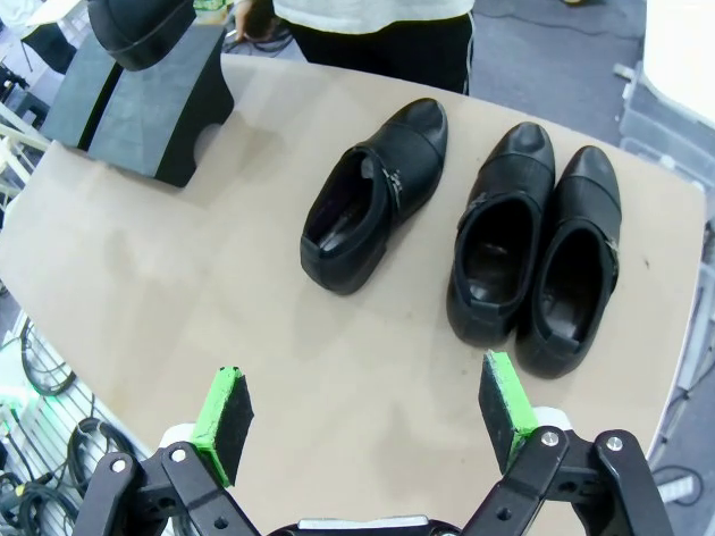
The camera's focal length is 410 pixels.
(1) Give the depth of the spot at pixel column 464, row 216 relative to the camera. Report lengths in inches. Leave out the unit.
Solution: 15.0
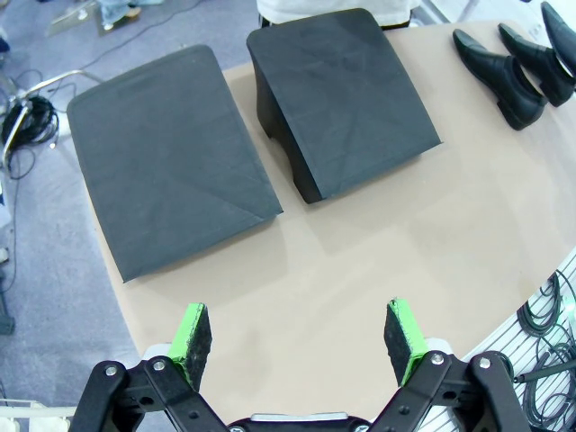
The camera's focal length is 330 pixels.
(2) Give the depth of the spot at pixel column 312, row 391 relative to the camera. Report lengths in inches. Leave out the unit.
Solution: 15.5
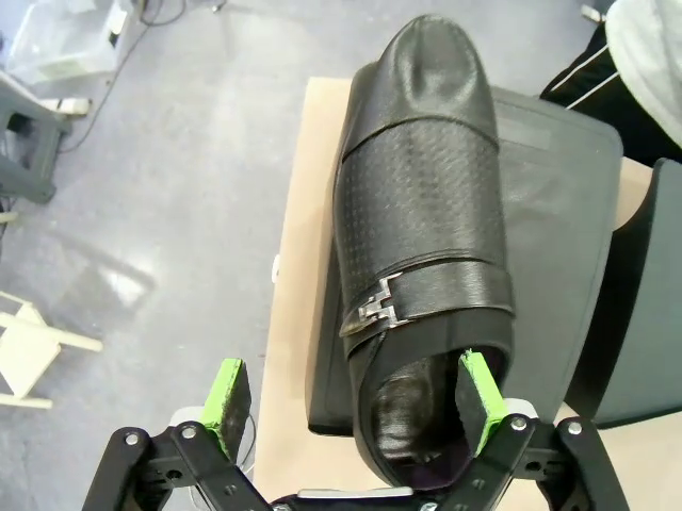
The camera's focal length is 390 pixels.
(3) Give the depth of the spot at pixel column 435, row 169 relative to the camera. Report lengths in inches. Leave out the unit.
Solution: 6.9
